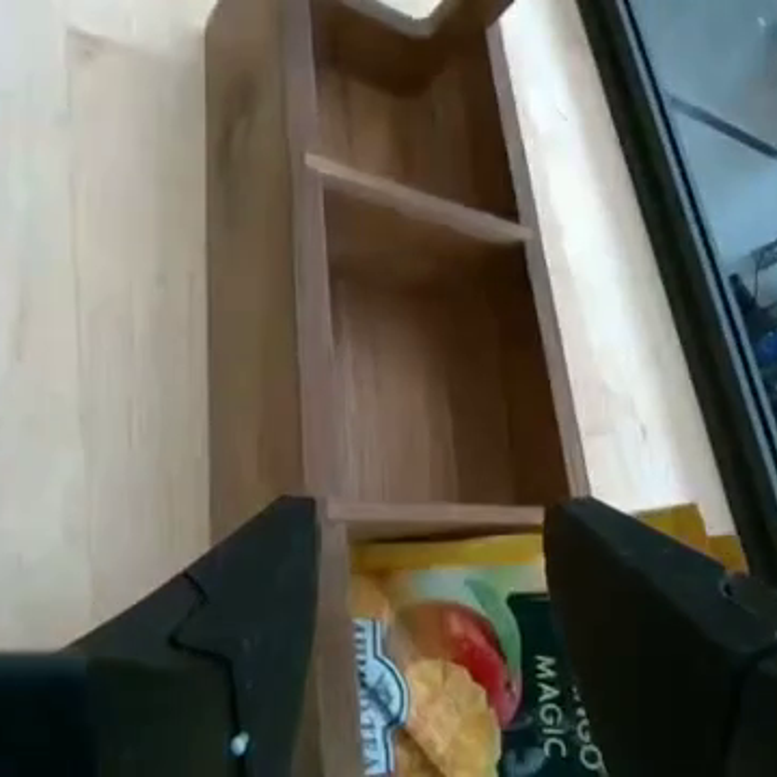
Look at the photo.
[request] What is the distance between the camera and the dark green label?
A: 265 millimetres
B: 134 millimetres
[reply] B
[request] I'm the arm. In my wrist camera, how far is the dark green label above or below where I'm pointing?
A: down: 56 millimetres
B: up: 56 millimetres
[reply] A
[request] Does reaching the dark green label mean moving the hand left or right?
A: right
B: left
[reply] A
